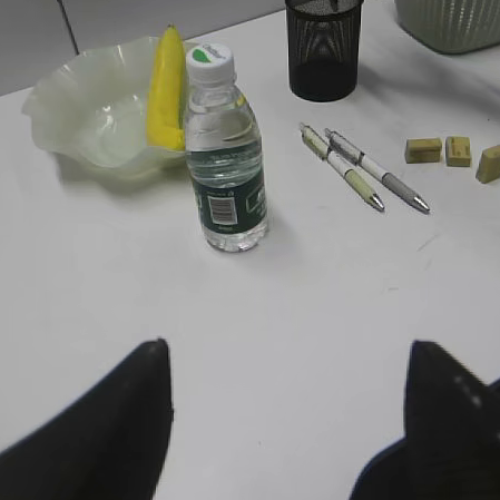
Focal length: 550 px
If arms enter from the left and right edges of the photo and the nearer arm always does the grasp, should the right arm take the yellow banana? No.
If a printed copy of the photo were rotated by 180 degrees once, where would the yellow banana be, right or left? Right.
